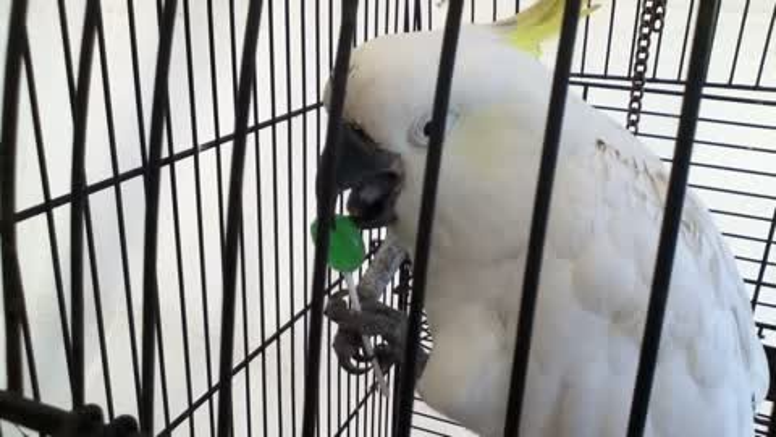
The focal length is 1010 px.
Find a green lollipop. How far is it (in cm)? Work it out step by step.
Location: (346, 264)
Edge pixels: (335, 217), (385, 395)
Size in the image = √((385 - 335)² + (395 - 217)²) = 185 px
Real size ≈ 9.0 cm
Depth = focal length × real size / size in the image = 1010 × 9.0 / 185 = 49.1 cm
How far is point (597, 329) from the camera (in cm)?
44.4
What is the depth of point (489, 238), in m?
0.456
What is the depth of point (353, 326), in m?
0.536
